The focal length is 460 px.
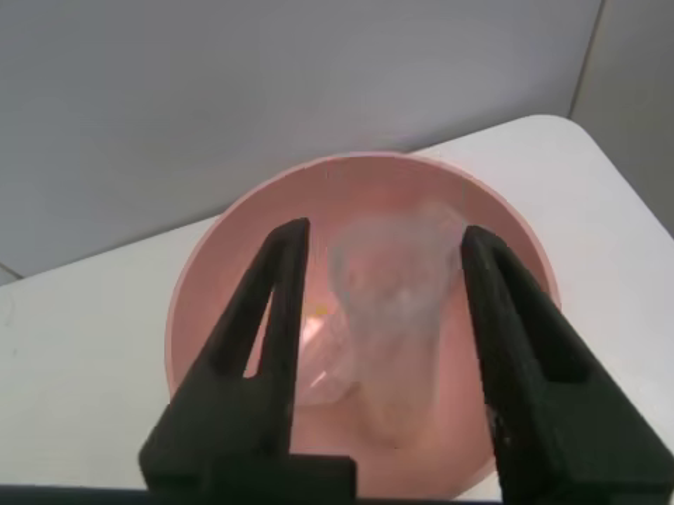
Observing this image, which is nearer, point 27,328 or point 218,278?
point 218,278

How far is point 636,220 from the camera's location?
245 millimetres

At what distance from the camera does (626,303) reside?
0.22m

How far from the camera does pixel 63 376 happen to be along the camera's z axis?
26.1cm

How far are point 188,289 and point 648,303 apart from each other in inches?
8.58

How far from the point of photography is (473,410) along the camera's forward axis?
18.8 cm

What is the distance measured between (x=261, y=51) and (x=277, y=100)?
3.0 cm

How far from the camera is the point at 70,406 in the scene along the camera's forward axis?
0.824 ft

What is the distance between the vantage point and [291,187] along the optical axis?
213mm

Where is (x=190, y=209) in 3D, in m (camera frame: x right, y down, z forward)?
(-0.095, -0.028, 0.297)

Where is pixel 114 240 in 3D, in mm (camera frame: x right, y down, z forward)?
(-146, -8, 302)

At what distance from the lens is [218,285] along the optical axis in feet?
0.67

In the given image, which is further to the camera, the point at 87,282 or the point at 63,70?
the point at 87,282

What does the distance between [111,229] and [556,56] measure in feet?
0.98

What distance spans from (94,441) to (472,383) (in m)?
0.20

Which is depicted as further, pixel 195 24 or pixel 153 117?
pixel 153 117

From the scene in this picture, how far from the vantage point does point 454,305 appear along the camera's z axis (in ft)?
0.69

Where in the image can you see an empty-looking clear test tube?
[392,337]
